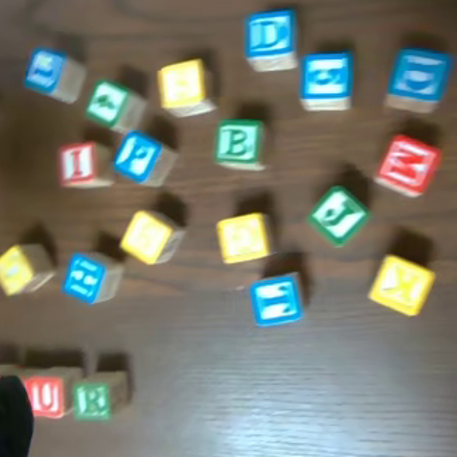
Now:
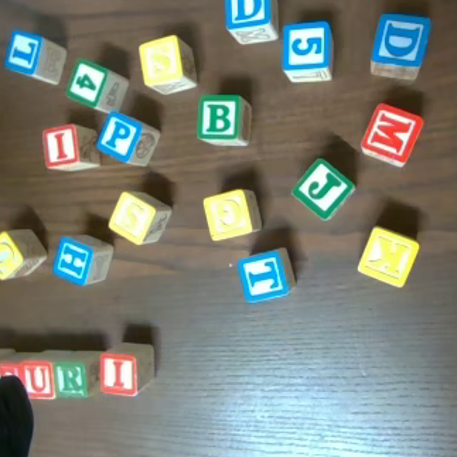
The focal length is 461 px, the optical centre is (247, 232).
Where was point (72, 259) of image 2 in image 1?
[83, 276]
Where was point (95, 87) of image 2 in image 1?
[114, 106]
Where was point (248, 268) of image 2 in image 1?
[261, 291]
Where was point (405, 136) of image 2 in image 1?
[421, 167]
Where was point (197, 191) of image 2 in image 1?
[210, 214]
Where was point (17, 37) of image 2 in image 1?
[38, 55]
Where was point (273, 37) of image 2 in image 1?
[292, 66]
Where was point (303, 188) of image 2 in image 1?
[318, 215]
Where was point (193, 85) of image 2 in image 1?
[211, 109]
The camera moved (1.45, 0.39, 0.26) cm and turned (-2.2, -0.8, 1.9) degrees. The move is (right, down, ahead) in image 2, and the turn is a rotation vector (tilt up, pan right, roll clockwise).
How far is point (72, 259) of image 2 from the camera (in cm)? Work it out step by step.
In image 1: (83, 276)
Lens distortion: small
Without the rotation = (83, 276) rotated by (2.2, 0.8, -1.9) degrees = (92, 263)
Parallax in x = 92 − 72 = 20 px
Pixels from centre = 92 − 247 = -155 px
Depth = (focal length × move right − pixels from centre × move ahead) / parallax = (461 × 1.45 − (-155) × 0.26) / 20 = (668.45 − (-40.3)) / 20 = 708.75 / 20 = 35.4 cm
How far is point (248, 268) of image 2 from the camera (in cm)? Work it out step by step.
In image 1: (261, 291)
Lens distortion: small
Without the rotation = (261, 291) rotated by (2.2, 0.8, -1.9) degrees = (269, 273)
Parallax in x = 269 − 248 = 21 px
Pixels from centre = 269 − 247 = 22 px
Depth = (focal length × move right − pixels from centre × move ahead) / parallax = (461 × 1.45 − 22 × 0.26) / 21 = (668.45 − 5.72) / 21 = 662.73 / 21 = 31.6 cm
